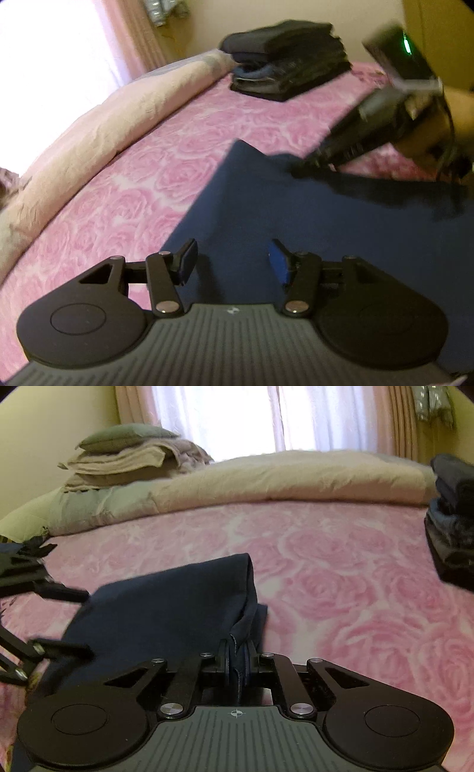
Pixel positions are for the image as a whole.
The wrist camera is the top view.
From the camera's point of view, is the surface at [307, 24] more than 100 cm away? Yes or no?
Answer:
No.
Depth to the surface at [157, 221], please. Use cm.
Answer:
31.9 cm.
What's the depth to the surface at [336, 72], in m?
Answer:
0.552 m.
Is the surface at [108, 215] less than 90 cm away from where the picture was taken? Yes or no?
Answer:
Yes.
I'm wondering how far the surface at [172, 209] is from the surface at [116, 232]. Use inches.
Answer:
4.4 in.
